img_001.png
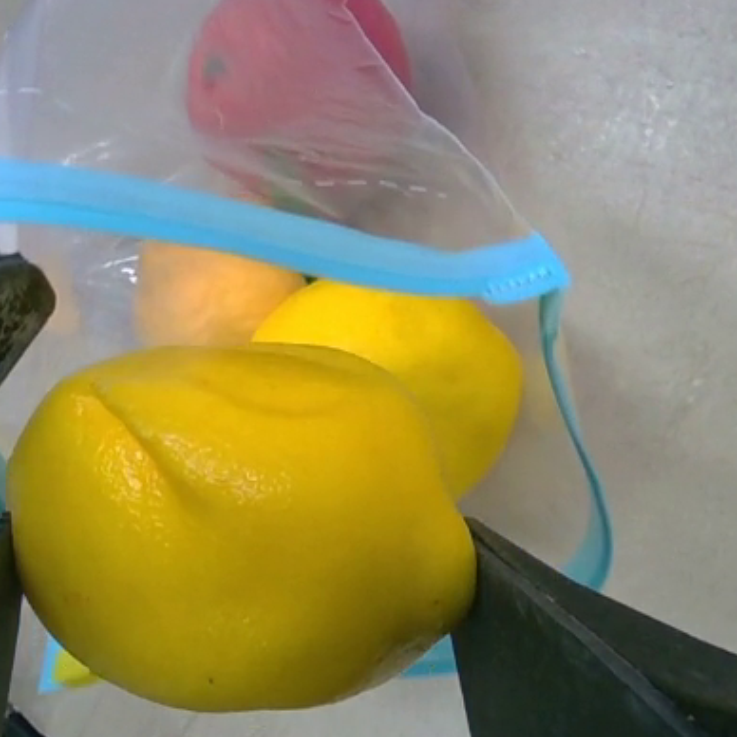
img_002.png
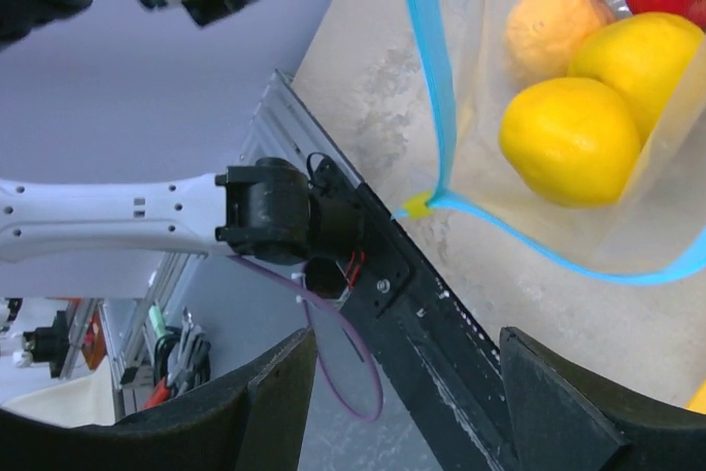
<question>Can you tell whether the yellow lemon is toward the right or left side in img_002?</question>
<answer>right</answer>
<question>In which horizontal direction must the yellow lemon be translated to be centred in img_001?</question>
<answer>right</answer>
